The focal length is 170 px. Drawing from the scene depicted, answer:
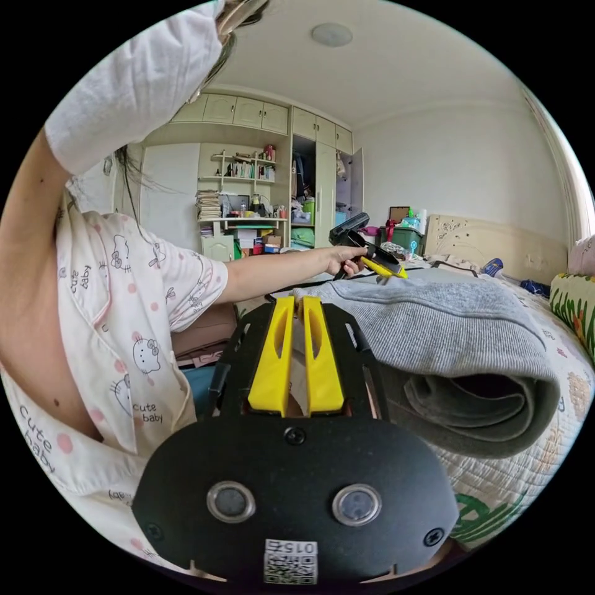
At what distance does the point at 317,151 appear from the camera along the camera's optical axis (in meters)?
2.710

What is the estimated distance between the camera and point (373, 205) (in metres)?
3.097

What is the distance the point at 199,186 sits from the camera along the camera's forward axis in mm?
2566

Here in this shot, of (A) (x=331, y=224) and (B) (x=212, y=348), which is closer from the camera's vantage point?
(B) (x=212, y=348)

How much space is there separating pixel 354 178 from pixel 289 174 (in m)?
1.602

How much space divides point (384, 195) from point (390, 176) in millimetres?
411

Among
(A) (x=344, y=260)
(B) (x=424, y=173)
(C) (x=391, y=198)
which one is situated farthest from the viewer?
(C) (x=391, y=198)

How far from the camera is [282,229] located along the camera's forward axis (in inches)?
121.05

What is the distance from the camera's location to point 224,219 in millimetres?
2441

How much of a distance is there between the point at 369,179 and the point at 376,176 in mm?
184

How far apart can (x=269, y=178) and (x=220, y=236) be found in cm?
167.5

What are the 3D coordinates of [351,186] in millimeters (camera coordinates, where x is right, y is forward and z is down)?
(1253, 3384, -2607)

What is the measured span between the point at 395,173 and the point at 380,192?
20.52 inches

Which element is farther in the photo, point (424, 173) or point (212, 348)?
point (424, 173)

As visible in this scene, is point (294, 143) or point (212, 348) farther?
point (294, 143)

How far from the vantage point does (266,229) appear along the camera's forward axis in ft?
10.386

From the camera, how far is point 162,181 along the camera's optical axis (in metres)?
2.140

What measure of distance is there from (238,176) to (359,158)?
2630 millimetres

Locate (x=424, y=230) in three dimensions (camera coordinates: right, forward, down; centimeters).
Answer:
(214.7, 232.8, -116.5)

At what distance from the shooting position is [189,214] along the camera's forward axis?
264.4 cm

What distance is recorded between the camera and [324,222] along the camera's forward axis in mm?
3332

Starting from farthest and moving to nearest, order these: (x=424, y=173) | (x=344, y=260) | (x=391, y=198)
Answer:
1. (x=391, y=198)
2. (x=424, y=173)
3. (x=344, y=260)

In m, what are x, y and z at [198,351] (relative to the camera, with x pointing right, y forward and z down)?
(-0.328, 0.517, 0.172)
